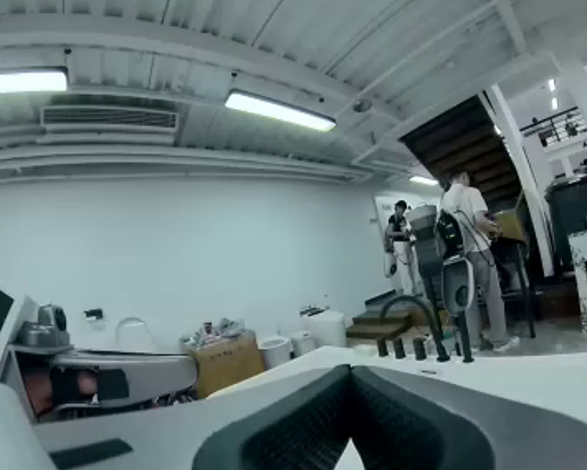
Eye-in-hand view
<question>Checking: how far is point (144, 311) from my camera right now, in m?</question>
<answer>2.889 metres</answer>
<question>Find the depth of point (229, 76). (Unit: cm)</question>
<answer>249.6 centimetres</answer>
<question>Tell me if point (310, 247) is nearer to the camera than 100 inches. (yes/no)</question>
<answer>no</answer>
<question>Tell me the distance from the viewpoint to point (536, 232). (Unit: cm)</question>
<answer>215.7 centimetres</answer>
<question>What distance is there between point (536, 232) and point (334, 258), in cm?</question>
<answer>328.2 centimetres</answer>
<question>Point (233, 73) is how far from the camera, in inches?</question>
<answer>96.3 inches</answer>
